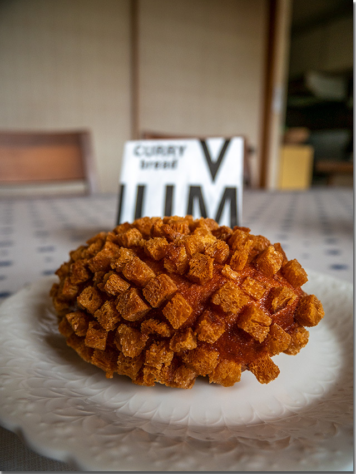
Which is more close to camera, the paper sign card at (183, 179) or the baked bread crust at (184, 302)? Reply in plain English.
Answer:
The baked bread crust is closest.
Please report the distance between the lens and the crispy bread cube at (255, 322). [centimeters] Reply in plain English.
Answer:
Roughly 21.1 cm from the viewpoint.
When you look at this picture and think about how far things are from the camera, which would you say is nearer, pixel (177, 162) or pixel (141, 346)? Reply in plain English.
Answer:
Pixel (141, 346) is nearer the lens.
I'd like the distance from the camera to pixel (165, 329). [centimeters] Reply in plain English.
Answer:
21.3 cm or so.
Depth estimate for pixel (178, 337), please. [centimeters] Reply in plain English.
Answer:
Estimated at 21.2 cm.
